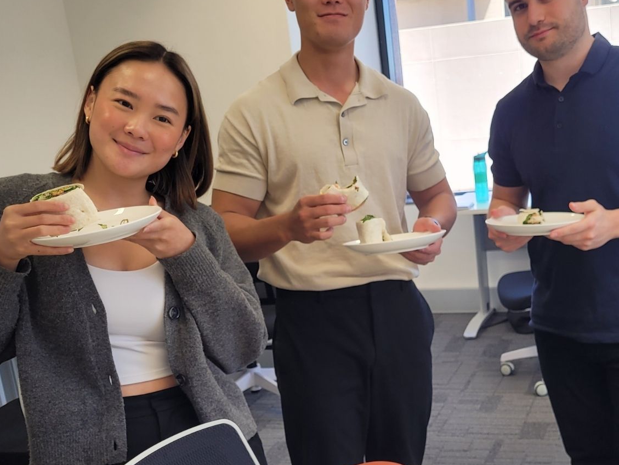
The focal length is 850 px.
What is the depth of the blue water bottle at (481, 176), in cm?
502.3
